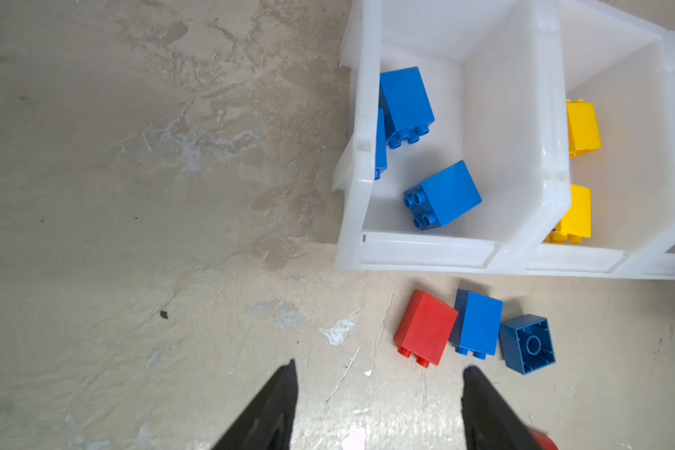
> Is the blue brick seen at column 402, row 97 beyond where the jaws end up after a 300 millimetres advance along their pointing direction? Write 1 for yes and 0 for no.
0
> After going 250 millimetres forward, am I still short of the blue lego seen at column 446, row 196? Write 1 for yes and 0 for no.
0
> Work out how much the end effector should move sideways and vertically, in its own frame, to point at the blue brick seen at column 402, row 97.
It's 17 millimetres right and 65 millimetres up in the gripper's frame.
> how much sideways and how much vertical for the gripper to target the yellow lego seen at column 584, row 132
Roughly 176 millimetres right and 35 millimetres up.
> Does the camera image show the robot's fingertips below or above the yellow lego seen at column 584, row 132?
In the camera image, the robot's fingertips are below the yellow lego seen at column 584, row 132.
